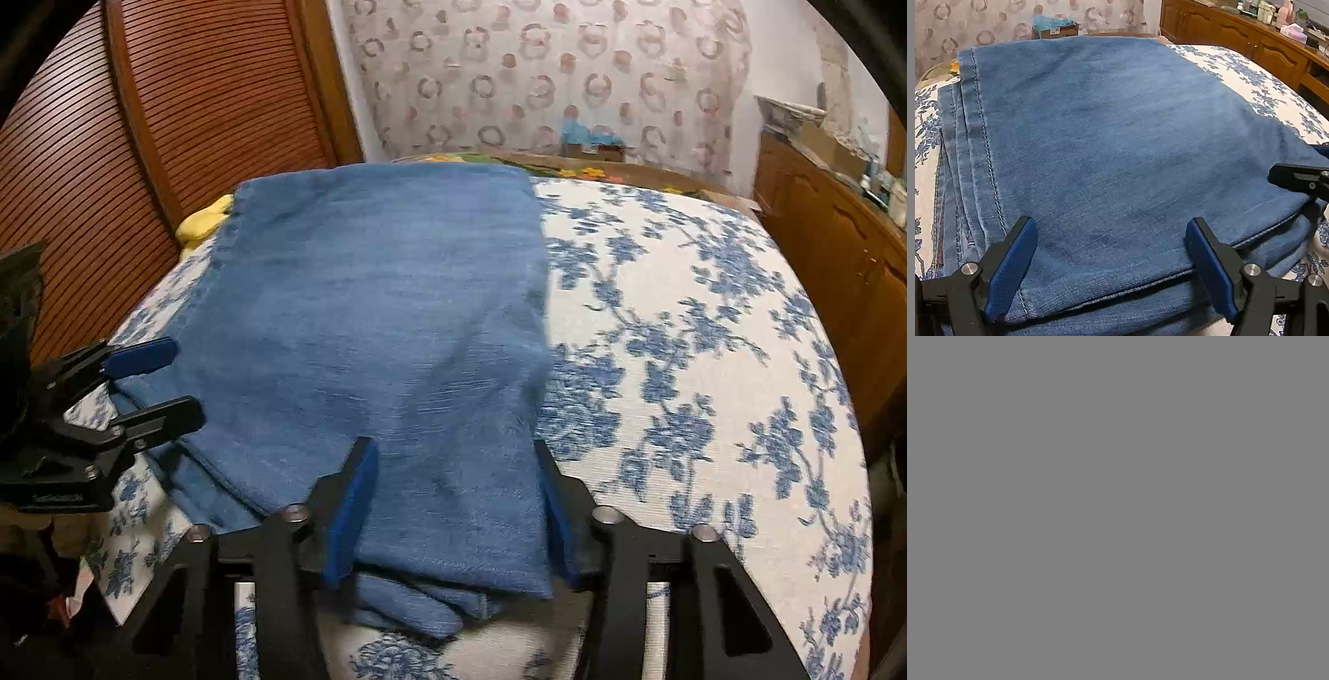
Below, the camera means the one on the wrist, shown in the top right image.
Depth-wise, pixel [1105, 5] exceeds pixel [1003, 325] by 160.1 centimeters.
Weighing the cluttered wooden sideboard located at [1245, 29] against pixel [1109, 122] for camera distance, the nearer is pixel [1109, 122].
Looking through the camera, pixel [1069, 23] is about 159.3 centimeters away.
